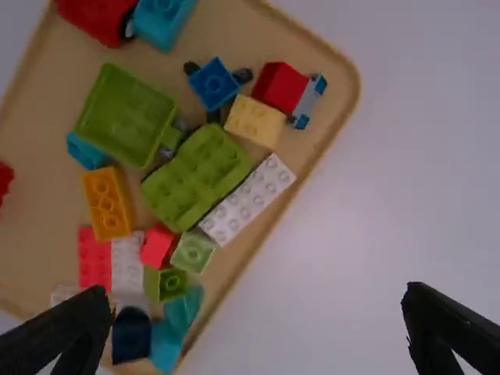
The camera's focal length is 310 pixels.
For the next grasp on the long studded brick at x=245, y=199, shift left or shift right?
left

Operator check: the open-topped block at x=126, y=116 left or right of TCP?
left

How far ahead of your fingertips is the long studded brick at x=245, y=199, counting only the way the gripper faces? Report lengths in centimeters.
17.9

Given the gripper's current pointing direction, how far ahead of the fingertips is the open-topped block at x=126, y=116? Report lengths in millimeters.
174

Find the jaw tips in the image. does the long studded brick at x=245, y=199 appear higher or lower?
higher

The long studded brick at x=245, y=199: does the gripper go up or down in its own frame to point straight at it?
down

